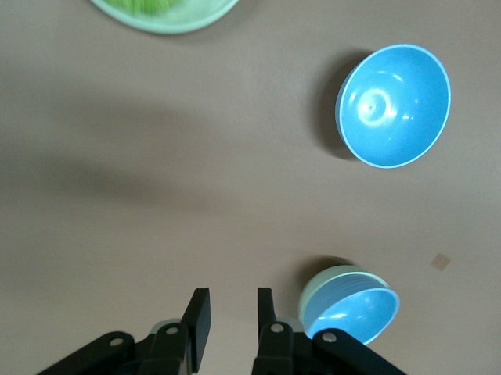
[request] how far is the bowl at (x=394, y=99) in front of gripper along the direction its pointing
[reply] 0.219 metres
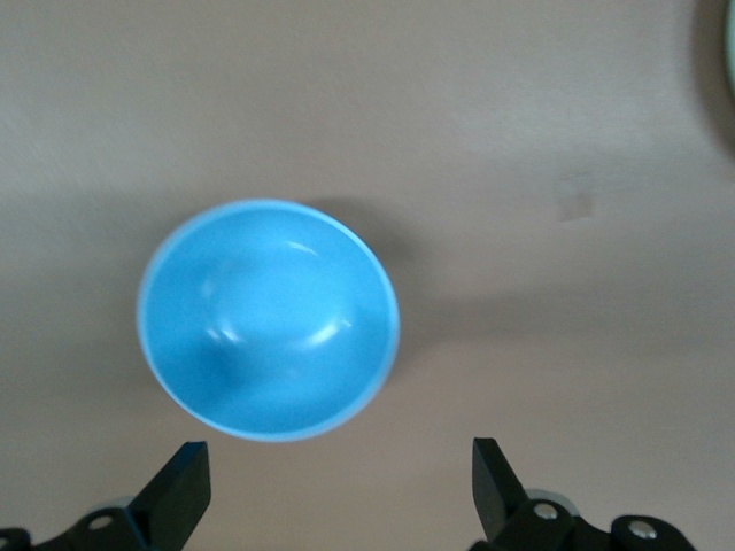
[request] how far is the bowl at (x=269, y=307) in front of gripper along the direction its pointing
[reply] 0.117 metres
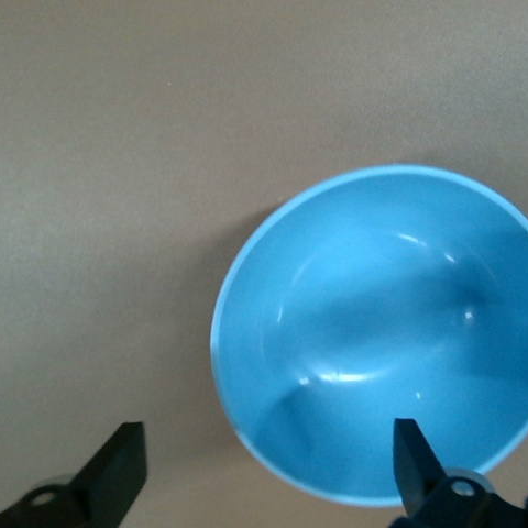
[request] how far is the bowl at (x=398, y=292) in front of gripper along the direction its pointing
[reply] 0.039 metres
